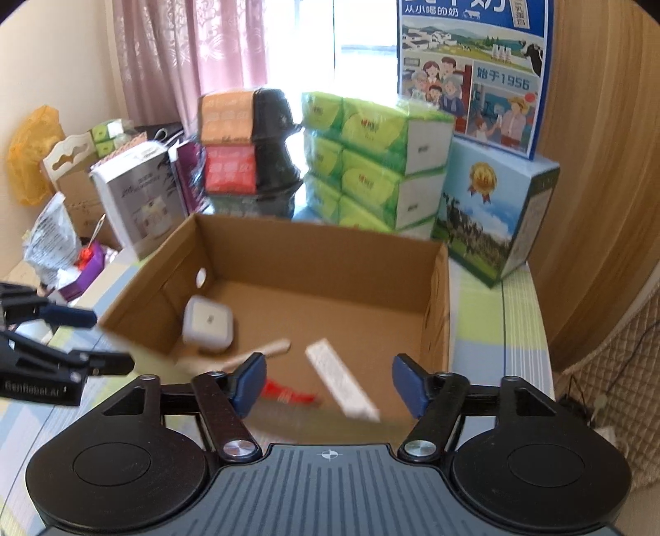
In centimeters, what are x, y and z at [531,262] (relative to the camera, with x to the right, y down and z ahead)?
(45.4, -5.1, 58.7)

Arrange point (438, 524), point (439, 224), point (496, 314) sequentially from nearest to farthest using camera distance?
point (438, 524), point (496, 314), point (439, 224)

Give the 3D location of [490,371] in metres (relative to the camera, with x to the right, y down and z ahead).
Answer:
(0.209, 0.112, 0.351)

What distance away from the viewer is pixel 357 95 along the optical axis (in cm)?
37.4

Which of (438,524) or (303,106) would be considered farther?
(303,106)

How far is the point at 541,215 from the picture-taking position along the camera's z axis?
0.406 m

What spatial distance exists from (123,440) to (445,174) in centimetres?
45.7

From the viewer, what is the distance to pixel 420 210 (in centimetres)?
42.3

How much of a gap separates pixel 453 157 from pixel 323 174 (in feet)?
0.738

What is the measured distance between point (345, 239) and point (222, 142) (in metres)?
0.285

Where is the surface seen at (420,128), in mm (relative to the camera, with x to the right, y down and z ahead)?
(109, -189, 324)

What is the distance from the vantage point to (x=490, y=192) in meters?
0.380

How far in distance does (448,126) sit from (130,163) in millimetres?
517

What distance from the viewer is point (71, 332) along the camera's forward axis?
1.310 ft

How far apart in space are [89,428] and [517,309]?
20.17 inches

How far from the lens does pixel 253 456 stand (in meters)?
0.055

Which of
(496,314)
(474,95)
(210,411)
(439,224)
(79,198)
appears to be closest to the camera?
(210,411)

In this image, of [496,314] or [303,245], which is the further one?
[496,314]

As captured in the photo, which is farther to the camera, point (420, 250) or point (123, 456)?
point (420, 250)

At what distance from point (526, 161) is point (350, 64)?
1302 millimetres

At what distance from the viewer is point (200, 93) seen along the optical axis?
1.242 metres

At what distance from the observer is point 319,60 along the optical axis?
121.6cm

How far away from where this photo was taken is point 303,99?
471mm
